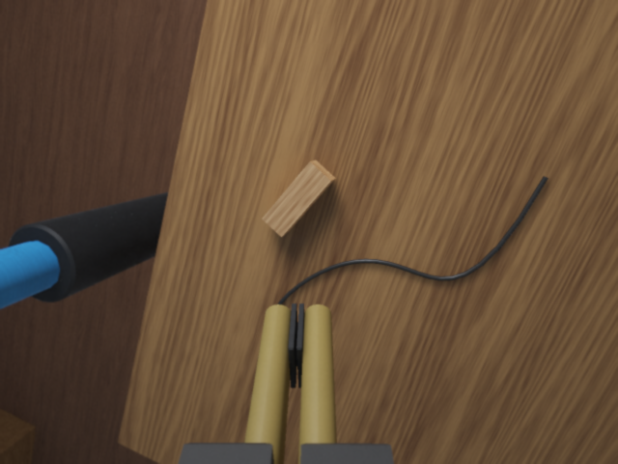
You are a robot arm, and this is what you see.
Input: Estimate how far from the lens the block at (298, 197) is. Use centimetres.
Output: 36.3
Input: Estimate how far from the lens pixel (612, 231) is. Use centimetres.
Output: 32.9
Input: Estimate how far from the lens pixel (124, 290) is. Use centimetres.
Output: 128.6
